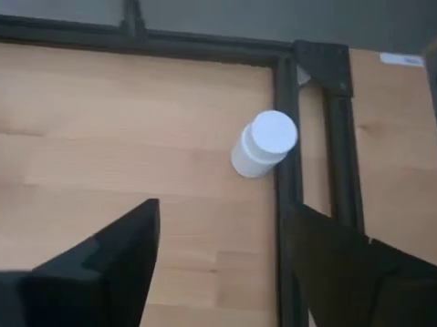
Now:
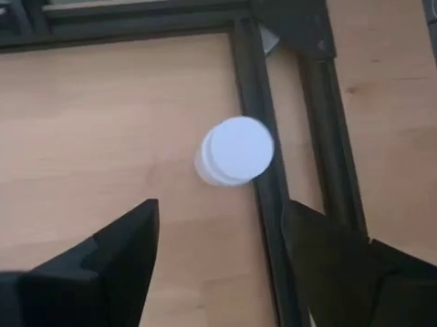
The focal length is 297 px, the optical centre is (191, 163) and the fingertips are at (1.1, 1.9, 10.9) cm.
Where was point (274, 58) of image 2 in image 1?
[305, 90]
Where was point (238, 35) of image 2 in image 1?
[280, 69]
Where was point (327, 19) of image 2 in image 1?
[349, 68]
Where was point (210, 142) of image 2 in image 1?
[250, 129]
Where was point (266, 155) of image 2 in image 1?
[291, 140]
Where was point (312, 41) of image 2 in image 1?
[335, 81]
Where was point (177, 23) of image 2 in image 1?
[237, 53]
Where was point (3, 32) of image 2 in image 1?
[111, 36]
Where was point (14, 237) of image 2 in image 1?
[82, 180]
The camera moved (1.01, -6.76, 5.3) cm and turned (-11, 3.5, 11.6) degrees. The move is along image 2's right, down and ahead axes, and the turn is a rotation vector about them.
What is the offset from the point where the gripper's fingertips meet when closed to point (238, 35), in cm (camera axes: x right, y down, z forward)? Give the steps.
Same point in image 1: (280, 69)
Lens distortion: small
Without the rotation = (280, 69) rotated by (11, -3.5, -11.6) degrees = (240, -12)
Shift in y = -12 - 35 = -47 px
Pixels from centre = -12 - 163 = -175 px
Depth = (focal length × move down - pixels from centre × move ahead) / shift = (297 × (-6.76) - (-175) × 5.3) / (-47) = (-2007.72 - (-927.5)) / (-47) = -1080.22 / (-47) = 23.0 cm
Right of the camera = (x - centre x) × depth / focal length = (238 - 191) × 23.0 / 297 = 3.6 cm
Down from the camera = (y - centre y) × depth / focal length = (35 - 163) × 23.0 / 297 = -9.9 cm
From the fingertips = (right, down, depth) - fingertips = (3.6, -9.9, 23.0) - (1.1, 1.9, 10.9) = (2.5, -11.8, 12.1) cm
Between the fingers? no
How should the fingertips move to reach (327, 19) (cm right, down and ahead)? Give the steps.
Same point in image 1: (349, 68)
Lens distortion: small
Without the rotation = (349, 68) rotated by (11, -3.5, -11.6) degrees = (311, -27)
Shift in y = -27 - 19 = -46 px
Pixels from centre = -27 - 163 = -190 px
Depth = (focal length × move down - pixels from centre × move ahead) / shift = (297 × (-6.76) - (-190) × 5.3) / (-46) = (-2007.72 - (-1007)) / (-46) = -1000.72 / (-46) = 21.8 cm
Right of the camera = (x - centre x) × depth / focal length = (327 - 191) × 21.8 / 297 = 10.0 cm
Down from the camera = (y - centre y) × depth / focal length = (19 - 163) × 21.8 / 297 = -10.6 cm
From the fingertips = (right, down, depth) - fingertips = (10.0, -10.6, 21.8) - (1.1, 1.9, 10.9) = (8.9, -12.5, 10.9) cm
Between the fingers? no
